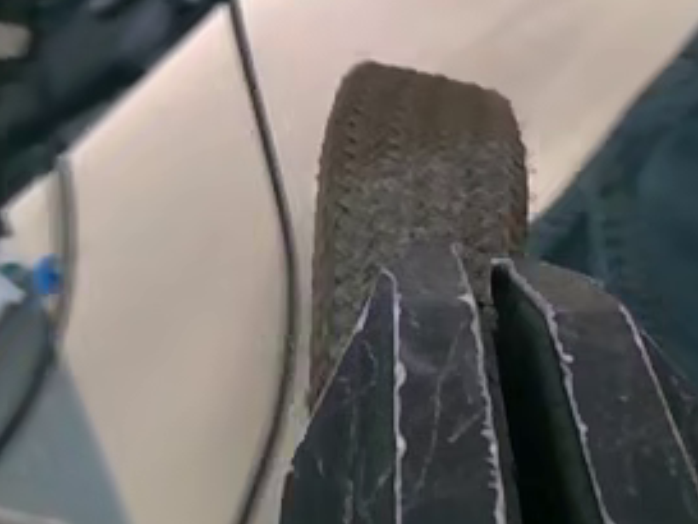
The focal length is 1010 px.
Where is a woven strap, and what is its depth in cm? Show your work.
Position in the image: (418, 159)
Edge pixels: (312, 233), (522, 238)
Apparent span = √((522 - 312)² + (238 - 233)²) = 210 px
Actual span ≈ 2.6 cm
Distance from the camera = focal length × actual span / apparent span = 1010 × 2.6 / 210 = 12.5 cm
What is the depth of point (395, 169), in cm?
12.8
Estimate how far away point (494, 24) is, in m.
0.46
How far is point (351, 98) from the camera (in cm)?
14.3
